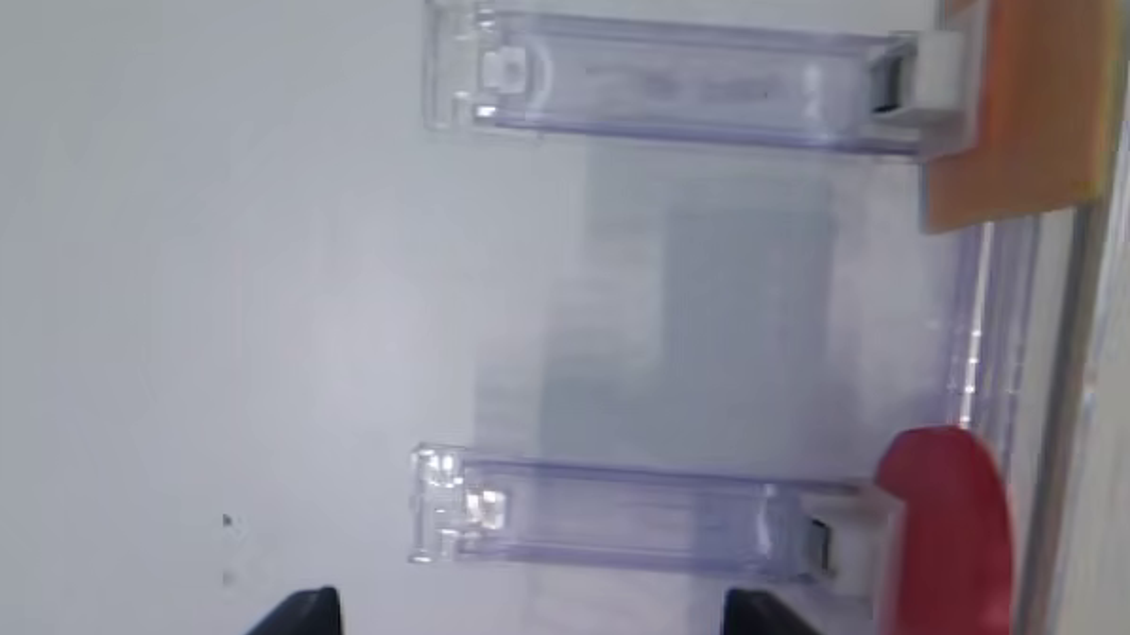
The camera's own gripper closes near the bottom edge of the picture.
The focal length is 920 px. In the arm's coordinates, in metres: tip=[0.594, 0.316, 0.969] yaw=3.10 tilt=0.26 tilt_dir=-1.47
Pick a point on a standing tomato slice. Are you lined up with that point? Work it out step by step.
Standing tomato slice: at (941, 569)
Spot straight below the gripper: (546, 430)
Offset right in the image ≈ 0.103 m
Offset up in the image ≈ -0.028 m
Image right, in the arm's axes = (cos(yaw), sin(yaw)) = (cos(3.10), sin(3.10)) = (-0.999, 0.042)
Image up, in the arm's axes = (-sin(yaw), cos(yaw)) = (-0.042, -0.999)
Move = offset right × image right + offset up × image up = 0.103 × (-0.999, 0.042) + (-0.028) × (-0.042, -0.999) = (-0.102, 0.032) m
New position = tip + move = (0.594, 0.316) + (-0.102, 0.032) = (0.492, 0.348) m
Distance to move = √((-0.102)² + 0.032²) = 0.107 m
Lined up (within 0.02 m)? 0.107 ≥ 0.02, so no
